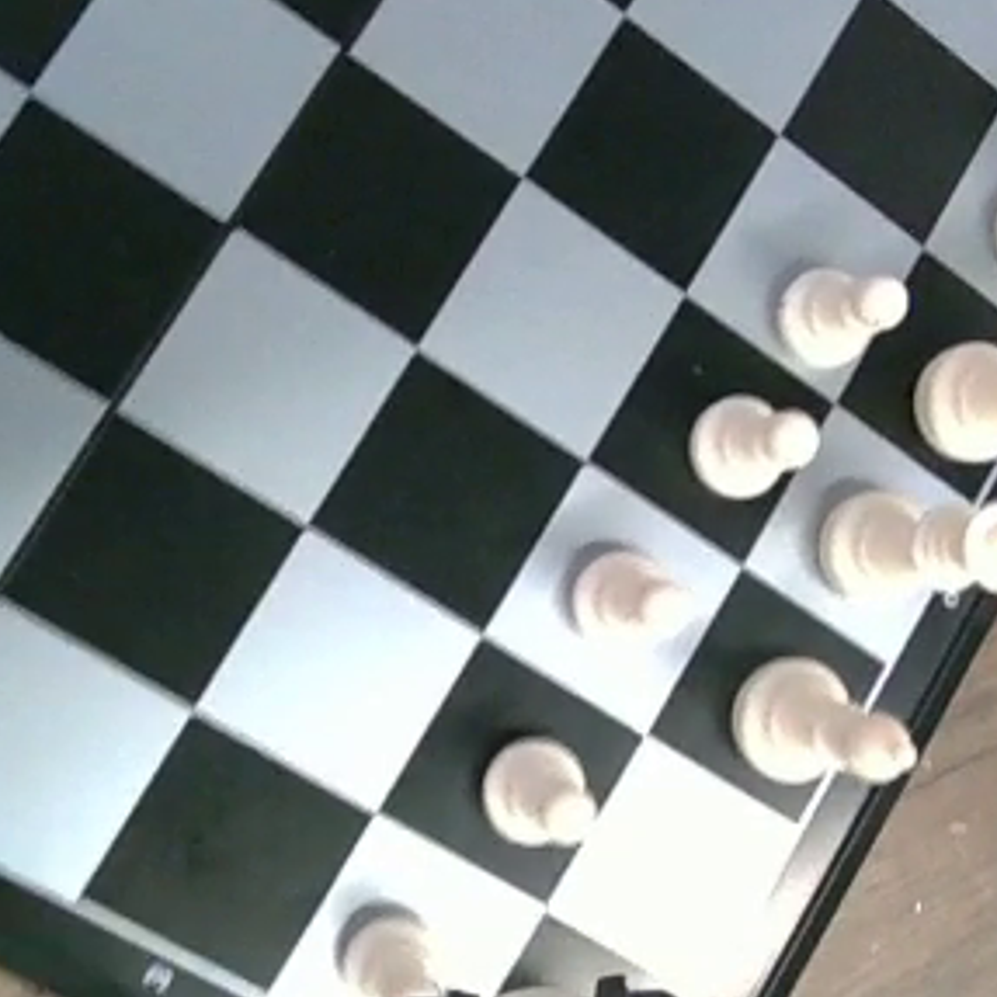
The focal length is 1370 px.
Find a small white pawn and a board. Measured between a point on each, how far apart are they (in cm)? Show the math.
Small white pawn: pixel (748, 442), depth: about 21.1 cm
Board: pixel (217, 199), depth: about 19.7 cm
Offset across the image: about 8.6 cm
Depth offset = 21.1 - 19.7 = 1.4 cm
Distance = sqrt(offset across the image^2 + depth offset^2) = sqrt(8.6^2 + 1.4^2) = 8.7 cm
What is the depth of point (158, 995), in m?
0.199
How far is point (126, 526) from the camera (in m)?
0.195
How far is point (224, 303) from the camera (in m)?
0.198
